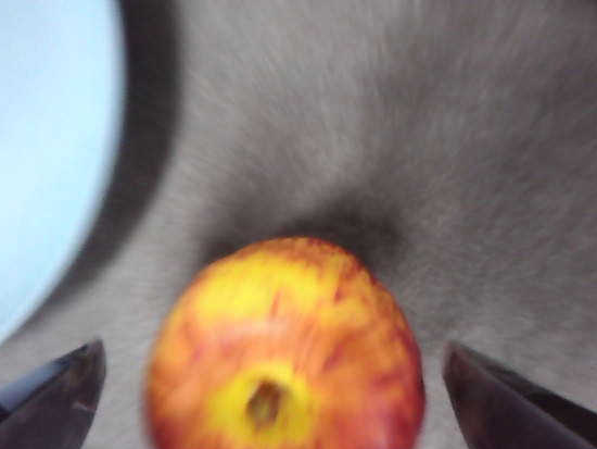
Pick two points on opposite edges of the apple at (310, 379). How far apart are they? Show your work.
Actual span ≈ 6.6 cm
Endpoints: (145, 379), (422, 379)
Span in pixels = 422 - 145 = 277 px
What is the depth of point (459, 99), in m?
0.166
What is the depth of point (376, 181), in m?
0.169
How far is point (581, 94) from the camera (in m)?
0.165
